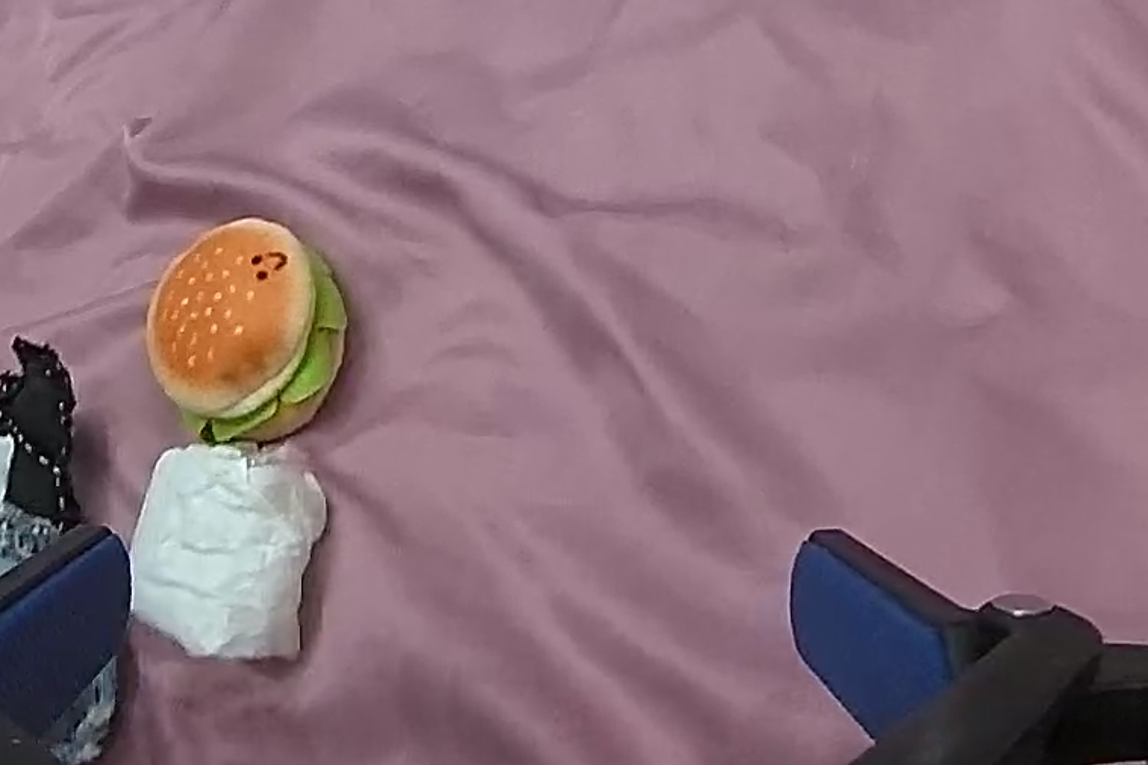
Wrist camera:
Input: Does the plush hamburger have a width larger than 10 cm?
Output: no
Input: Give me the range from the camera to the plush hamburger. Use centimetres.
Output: Approximately 25.9 cm.
